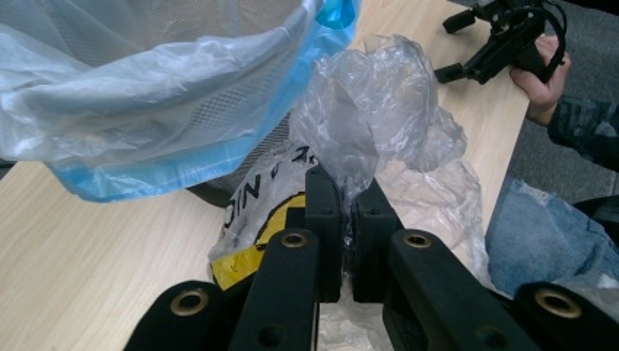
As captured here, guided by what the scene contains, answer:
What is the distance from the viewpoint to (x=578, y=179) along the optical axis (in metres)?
1.036

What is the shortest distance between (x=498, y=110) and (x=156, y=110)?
0.445 meters

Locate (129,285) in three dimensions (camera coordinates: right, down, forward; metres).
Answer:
(-0.219, 0.134, 0.383)

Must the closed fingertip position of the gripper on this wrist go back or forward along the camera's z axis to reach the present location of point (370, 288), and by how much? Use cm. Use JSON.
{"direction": "back", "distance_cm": 2.8}

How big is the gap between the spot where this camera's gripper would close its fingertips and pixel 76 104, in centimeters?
13.3

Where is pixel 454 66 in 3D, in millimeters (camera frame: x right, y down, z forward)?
(193, -145, 420)

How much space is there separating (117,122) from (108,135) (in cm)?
1.1

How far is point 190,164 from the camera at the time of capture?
0.654ft

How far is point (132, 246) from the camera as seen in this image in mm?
399

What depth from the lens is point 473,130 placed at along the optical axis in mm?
431

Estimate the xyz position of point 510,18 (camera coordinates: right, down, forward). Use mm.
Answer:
(235, -184, 368)

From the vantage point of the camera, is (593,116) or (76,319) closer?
(76,319)

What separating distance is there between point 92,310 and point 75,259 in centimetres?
7.0

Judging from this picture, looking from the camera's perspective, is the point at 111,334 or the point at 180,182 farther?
the point at 111,334

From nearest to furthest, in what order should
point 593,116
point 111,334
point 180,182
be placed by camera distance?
1. point 180,182
2. point 111,334
3. point 593,116

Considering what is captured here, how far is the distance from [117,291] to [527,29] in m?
0.581

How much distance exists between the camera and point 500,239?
40.7 cm

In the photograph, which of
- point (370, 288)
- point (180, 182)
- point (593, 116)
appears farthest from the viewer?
point (593, 116)

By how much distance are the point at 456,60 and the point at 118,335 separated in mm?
587

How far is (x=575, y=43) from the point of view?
120.7cm

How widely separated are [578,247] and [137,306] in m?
0.553

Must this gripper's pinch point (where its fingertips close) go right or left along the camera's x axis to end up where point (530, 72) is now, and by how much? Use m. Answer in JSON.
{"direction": "right", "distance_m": 0.298}

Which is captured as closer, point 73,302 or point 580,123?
point 73,302

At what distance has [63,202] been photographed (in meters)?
0.424

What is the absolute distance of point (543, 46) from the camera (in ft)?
1.413

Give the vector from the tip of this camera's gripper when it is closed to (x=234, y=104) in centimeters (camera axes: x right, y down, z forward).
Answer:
(-5.4, -4.9, 7.2)

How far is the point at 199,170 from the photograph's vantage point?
19.9 cm
